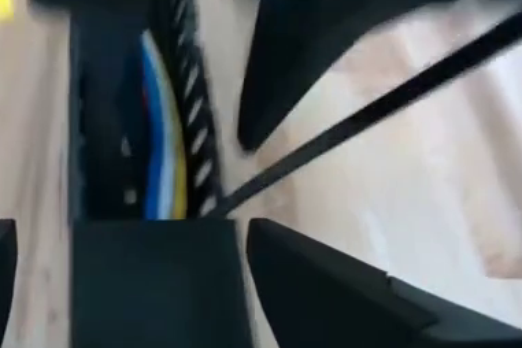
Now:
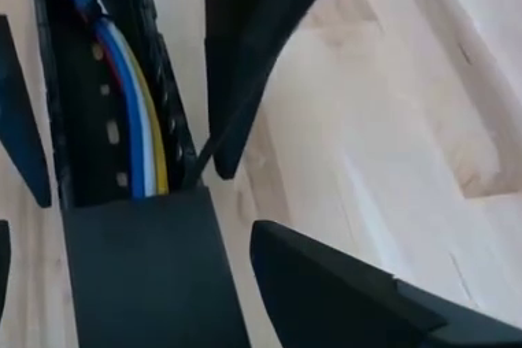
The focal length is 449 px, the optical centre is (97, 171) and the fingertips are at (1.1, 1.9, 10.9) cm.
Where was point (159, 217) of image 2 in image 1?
[174, 238]
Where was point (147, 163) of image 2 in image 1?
[165, 186]
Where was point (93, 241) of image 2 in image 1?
[100, 254]
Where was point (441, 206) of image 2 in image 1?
[460, 278]
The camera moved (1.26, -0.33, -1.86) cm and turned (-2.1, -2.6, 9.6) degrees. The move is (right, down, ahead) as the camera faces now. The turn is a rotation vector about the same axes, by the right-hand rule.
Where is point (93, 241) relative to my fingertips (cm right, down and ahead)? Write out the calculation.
Same point in image 1: (100, 254)
Lens distortion: small
Without the rotation = (100, 254) rotated by (2.1, 2.6, -9.6) degrees = (133, 234)
Disparity in x = 133 − 93 = 40 px
Pixels from centre = 133 − 97 = 36 px
Depth = (focal length × move right − pixels from centre × move ahead) / disparity = (449 × 1.26 − 36 × (-1.86)) / 40 = (565.74 − (-66.96)) / 40 = 632.7 / 40 = 15.8 cm
Right of the camera = (x − centre x) × depth / focal length = (93 − 97) × 15.8 / 449 = -0.1 cm
Down from the camera = (y − centre y) × depth / focal length = (241 − 171) × 15.8 / 449 = 2.5 cm
From the fingertips = (right, down, depth) − fingertips = (-0.1, 2.5, 15.8) − (1.1, 1.9, 10.9) = (-1.2, 0.6, 4.9) cm
Would the fingertips close on that exact spot? no
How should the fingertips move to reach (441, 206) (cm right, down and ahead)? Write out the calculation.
Same point in image 1: (460, 278)
Lens distortion: small
Without the rotation = (460, 278) rotated by (2.1, 2.6, -9.6) degrees = (505, 199)
Disparity in x = 505 − 441 = 64 px
Pixels from centre = 505 − 97 = 408 px
Depth = (focal length × move right − pixels from centre × move ahead) / disparity = (449 × 1.26 − 408 × (-1.86)) / 64 = (565.74 − (-758.88)) / 64 = 1324.62 / 64 = 20.7 cm
Right of the camera ≈ 16.1 cm
Down from the camera ≈ 1.6 cm
From the fingertips = (right, down, depth) − fingertips = (16.1, 1.6, 20.7) − (1.1, 1.9, 10.9) = (15.0, -0.3, 9.8) cm
Would the fingertips close on that exact spot? no
